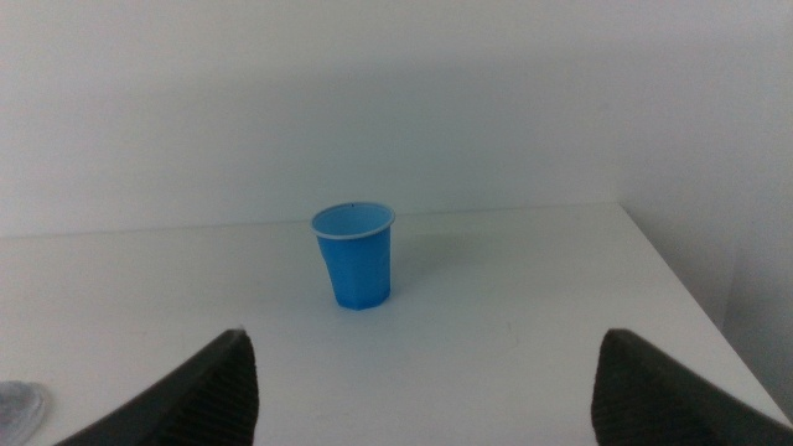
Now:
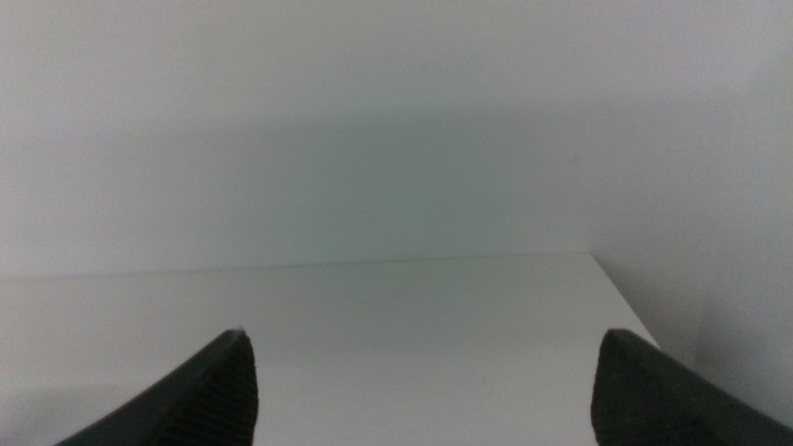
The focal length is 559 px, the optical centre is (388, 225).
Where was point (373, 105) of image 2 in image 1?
[394, 56]
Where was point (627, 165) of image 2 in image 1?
[658, 110]
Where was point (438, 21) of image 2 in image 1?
out of view
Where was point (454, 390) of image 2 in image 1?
[483, 337]
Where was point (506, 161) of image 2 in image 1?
[531, 110]
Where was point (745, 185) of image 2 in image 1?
[782, 126]
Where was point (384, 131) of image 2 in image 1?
[406, 83]
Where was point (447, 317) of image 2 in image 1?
[474, 269]
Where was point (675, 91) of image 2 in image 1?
[709, 29]
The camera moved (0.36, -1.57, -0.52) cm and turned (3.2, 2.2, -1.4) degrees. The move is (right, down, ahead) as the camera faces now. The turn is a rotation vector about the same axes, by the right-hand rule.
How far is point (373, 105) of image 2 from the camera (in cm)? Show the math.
Match in image 1: (394, 56)
Lens distortion: small
Corrected for the turn = (394, 56) rotated by (-3.2, -2.2, 1.4) degrees = (376, 89)
Disparity in y = 89 - 105 = -16 px
Pixels from centre = 89 - 225 = -136 px
Depth = (focal length × move down - pixels from centre × move ahead) / disparity = (559 × (-1.57) - (-136) × (-0.52)) / (-16) = (-877.63 - 70.72) / (-16) = -948.35 / (-16) = 59.3 cm
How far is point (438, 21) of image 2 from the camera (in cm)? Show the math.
Match in image 1: out of view, so can't triangulate
Depth by eye ≈ 57.2 cm
